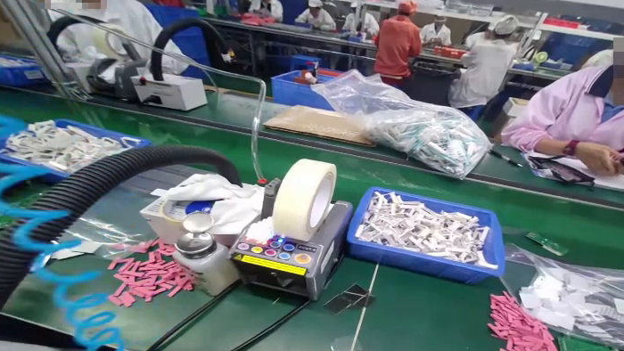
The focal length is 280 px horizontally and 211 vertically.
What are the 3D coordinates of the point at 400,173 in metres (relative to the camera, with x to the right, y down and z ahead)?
(0.288, -0.009, 0.891)

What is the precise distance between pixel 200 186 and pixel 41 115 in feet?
3.67

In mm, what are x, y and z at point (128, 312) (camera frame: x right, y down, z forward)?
(-245, 246, 371)

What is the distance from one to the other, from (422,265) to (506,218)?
0.86m

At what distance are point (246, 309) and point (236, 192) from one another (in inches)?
8.85

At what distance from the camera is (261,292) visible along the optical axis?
1.298 ft

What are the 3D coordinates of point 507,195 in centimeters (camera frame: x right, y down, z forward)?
(95.3, 12.1, 124.5)

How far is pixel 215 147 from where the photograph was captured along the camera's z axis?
1.39 m

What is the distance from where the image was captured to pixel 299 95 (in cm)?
213.2

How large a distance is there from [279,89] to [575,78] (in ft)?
5.47

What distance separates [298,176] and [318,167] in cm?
2.9

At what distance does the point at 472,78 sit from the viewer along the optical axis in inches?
114.07

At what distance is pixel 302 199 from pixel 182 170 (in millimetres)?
441

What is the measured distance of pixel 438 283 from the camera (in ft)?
1.34

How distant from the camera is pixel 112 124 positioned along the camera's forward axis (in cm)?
124.8

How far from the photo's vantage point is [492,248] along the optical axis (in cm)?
41.3

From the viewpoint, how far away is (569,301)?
1.178ft

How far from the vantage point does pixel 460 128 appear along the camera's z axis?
0.77 m
